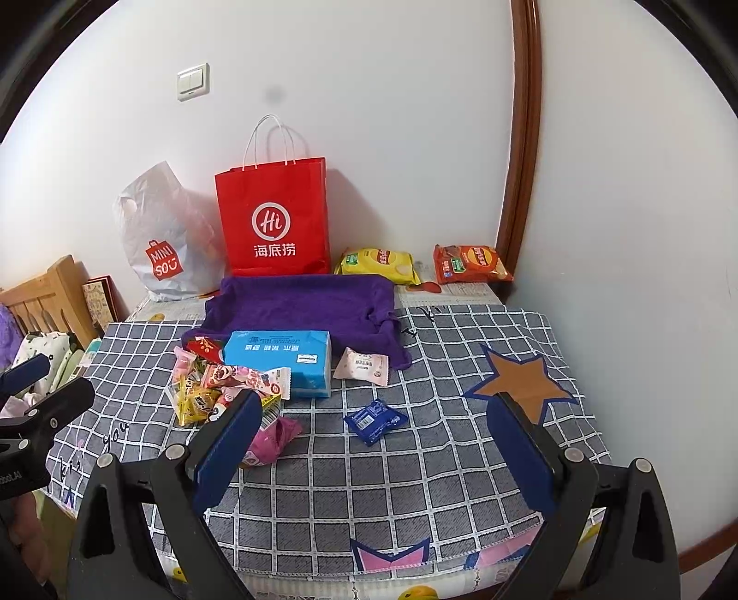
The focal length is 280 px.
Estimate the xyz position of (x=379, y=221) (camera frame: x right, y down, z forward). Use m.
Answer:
(0.012, -0.230, 0.681)

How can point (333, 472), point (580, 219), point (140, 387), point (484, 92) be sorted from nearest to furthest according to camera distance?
point (333, 472) → point (140, 387) → point (580, 219) → point (484, 92)

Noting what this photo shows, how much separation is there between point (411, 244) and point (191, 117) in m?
0.667

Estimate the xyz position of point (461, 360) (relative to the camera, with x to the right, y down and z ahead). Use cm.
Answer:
(13.9, 7.4, 44.1)

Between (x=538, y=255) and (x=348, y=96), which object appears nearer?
(x=348, y=96)

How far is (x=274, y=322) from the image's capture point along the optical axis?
0.507 m

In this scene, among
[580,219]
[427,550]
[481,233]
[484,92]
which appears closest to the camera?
[427,550]

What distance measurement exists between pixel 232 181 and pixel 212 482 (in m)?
0.574

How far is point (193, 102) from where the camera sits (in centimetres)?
43.0

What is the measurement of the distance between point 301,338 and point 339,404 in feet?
0.346

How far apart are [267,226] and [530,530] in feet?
2.197

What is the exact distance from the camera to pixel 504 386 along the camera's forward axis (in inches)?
15.34

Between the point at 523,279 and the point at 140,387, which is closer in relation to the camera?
the point at 140,387

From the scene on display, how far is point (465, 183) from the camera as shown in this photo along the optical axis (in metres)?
0.638

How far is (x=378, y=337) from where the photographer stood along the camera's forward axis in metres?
0.433

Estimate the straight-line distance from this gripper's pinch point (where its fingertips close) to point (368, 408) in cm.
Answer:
23.8

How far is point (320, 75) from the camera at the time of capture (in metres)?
0.451

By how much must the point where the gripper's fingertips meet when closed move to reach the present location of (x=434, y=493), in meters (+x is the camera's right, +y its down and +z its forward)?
(0.064, 0.159, 0.134)

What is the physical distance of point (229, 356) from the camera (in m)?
0.355

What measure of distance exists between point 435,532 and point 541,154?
754 mm

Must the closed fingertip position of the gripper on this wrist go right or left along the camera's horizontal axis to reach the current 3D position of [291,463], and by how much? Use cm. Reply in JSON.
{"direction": "left", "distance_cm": 9.8}

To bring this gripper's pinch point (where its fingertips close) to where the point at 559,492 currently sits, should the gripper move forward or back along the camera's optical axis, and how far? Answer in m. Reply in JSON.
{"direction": "back", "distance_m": 0.076}

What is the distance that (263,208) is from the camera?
1.718 ft

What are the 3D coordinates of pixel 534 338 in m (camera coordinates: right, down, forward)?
(0.320, 0.048, 0.507)

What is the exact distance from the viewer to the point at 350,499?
0.262 metres

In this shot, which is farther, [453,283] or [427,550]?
[453,283]

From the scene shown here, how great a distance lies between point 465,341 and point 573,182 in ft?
1.333
